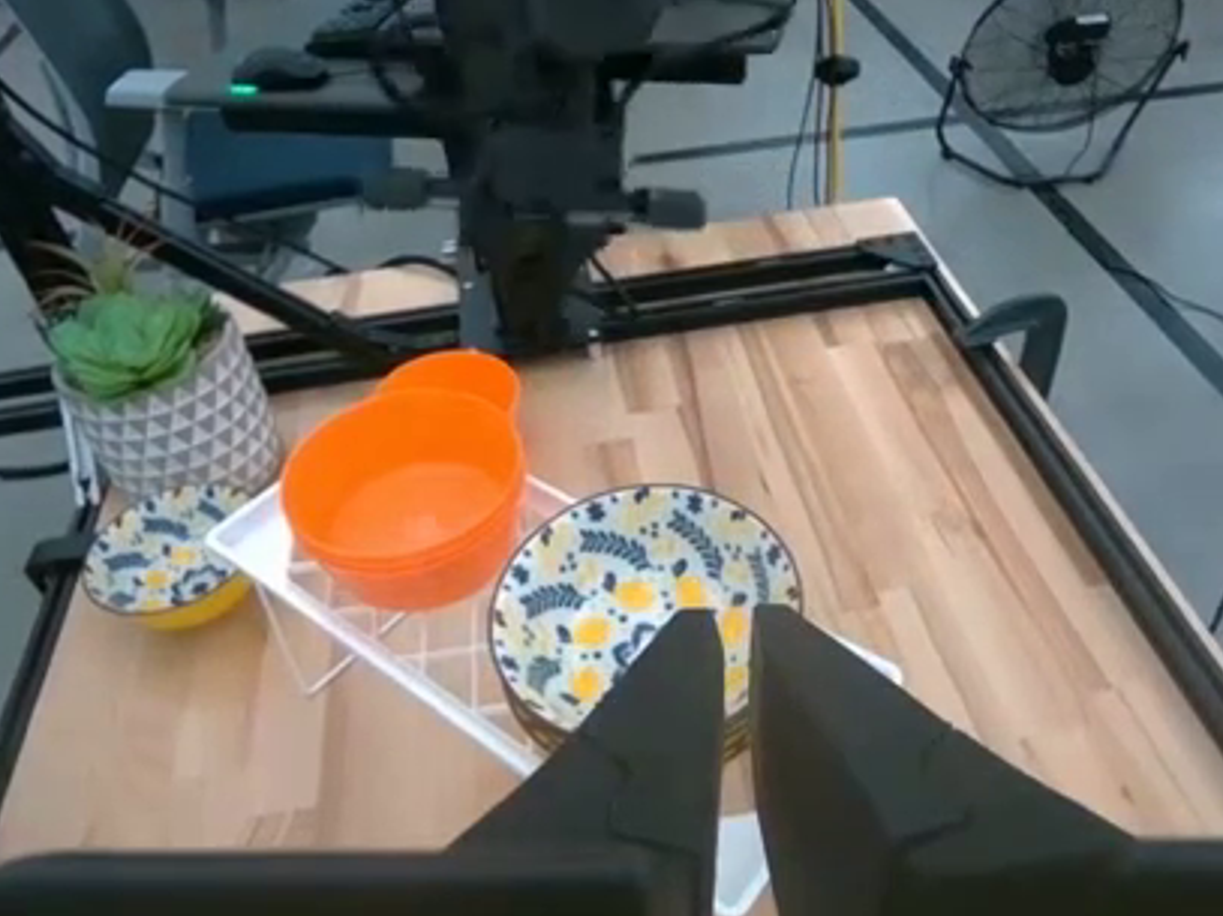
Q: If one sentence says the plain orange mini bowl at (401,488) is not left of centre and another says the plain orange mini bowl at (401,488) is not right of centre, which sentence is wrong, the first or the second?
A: The first.
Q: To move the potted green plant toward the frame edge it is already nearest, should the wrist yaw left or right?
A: Right.
